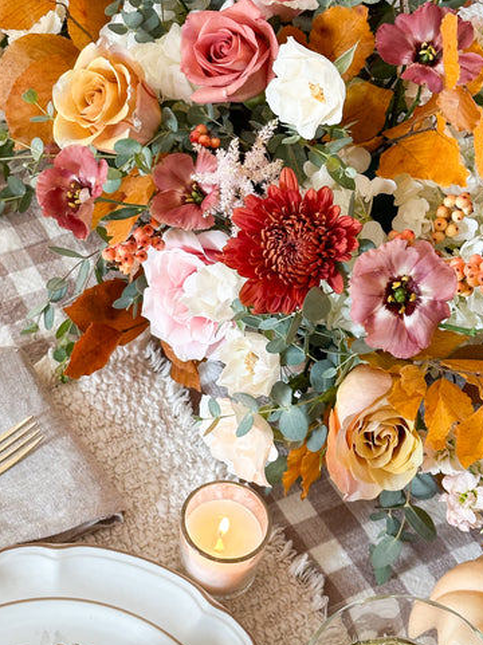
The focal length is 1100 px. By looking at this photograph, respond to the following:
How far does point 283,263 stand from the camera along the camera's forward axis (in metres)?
0.59

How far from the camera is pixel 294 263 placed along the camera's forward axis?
0.59 metres

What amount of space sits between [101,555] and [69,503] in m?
0.07

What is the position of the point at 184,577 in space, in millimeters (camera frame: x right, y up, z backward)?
(-39, -173, -750)

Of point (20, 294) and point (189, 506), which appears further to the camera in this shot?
point (20, 294)

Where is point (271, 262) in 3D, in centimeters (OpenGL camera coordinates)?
(2, 3, -60)

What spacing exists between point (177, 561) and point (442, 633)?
210mm

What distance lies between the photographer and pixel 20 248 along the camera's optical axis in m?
0.97

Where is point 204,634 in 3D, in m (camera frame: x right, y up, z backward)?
(-0.02, -0.21, -0.74)

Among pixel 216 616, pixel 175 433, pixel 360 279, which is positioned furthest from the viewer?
pixel 175 433

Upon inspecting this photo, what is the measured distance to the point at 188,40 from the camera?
667 mm

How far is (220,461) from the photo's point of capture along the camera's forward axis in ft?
2.83

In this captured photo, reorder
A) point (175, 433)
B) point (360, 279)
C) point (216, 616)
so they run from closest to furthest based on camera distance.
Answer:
point (360, 279) → point (216, 616) → point (175, 433)

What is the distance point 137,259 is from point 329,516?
0.26 m

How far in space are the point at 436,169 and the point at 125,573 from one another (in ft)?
1.12

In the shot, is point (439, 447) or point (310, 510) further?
point (310, 510)

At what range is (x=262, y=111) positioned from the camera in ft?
2.33

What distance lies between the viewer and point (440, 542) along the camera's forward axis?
84cm

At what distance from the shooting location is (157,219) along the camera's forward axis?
2.31ft

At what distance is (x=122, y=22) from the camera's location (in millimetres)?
732

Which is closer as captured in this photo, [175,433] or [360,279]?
[360,279]

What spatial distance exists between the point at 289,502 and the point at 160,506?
100mm

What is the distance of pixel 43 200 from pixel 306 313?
7.8 inches
